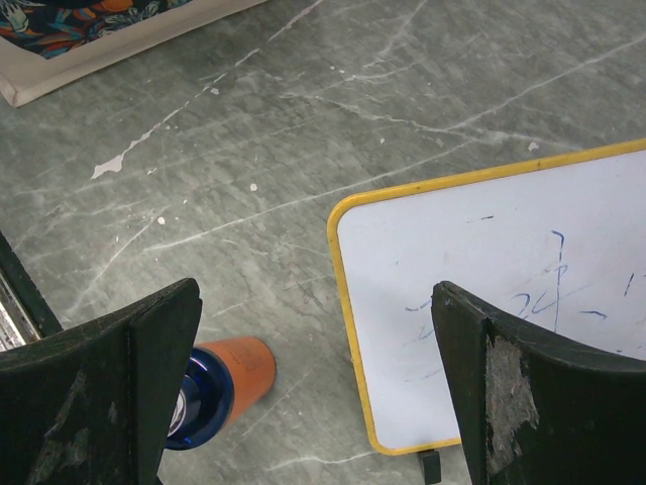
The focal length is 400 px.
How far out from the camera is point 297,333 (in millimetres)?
354

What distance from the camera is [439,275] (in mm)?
248

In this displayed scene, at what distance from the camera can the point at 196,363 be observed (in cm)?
22.0

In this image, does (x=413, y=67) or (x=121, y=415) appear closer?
(x=121, y=415)

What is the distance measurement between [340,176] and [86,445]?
322 millimetres

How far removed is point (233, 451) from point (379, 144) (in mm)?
305

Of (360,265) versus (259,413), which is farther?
(259,413)

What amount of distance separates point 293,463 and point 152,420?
269mm

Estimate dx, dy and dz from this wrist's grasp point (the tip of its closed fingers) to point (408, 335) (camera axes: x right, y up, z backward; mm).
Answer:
(55, -47, -114)

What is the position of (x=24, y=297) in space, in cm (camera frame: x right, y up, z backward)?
(-30.1, -5.7, -38.6)

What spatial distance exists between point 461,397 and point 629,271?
208 millimetres

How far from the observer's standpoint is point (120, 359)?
9.0 cm

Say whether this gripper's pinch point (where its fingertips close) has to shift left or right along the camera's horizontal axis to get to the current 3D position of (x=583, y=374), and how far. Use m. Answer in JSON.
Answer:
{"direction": "right", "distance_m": 0.044}

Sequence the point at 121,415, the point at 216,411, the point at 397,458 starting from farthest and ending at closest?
1. the point at 397,458
2. the point at 216,411
3. the point at 121,415

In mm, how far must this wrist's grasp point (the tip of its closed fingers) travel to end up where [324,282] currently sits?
212

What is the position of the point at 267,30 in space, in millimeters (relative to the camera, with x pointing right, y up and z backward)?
(-65, 218, -412)

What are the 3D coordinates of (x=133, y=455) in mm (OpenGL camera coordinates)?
(-48, -53, -96)

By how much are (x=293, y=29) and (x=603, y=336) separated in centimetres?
39.1

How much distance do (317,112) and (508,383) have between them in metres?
0.34

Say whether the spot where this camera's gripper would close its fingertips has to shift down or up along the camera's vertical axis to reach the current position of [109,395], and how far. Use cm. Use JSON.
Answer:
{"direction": "down", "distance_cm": 1.7}

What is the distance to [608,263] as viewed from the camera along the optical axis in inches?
9.89

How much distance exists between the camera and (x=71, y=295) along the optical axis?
0.38m

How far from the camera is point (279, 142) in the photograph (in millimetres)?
388

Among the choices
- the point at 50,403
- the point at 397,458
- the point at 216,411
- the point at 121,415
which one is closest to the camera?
the point at 50,403

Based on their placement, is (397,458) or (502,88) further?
(502,88)

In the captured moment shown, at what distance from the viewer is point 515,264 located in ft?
0.81

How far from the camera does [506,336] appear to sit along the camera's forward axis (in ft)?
0.30
